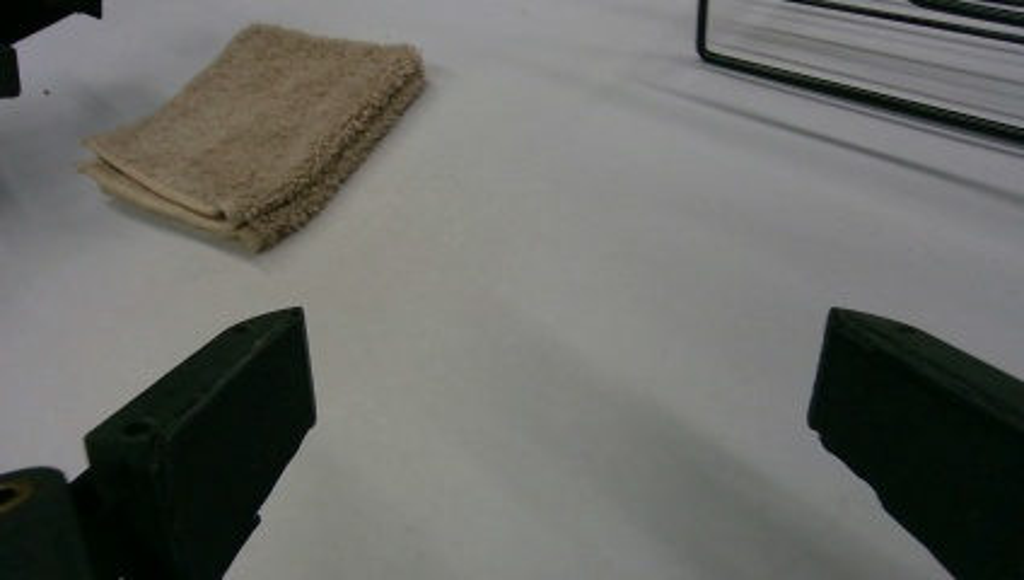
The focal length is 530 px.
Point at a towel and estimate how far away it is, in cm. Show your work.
Pixel: (235, 163)
Edges: (154, 211), (389, 46)
Span in pixels = sqrt((389 - 154)^2 + (211 - 46)^2) = 287 px
True span: about 13.2 cm
Distance from the camera = focal length * true span / span in pixels = 530 * 13.2 / 287 = 24.4 cm
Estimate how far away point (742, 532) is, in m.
0.12
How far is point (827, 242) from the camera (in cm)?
16.6
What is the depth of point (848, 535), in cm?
12.0
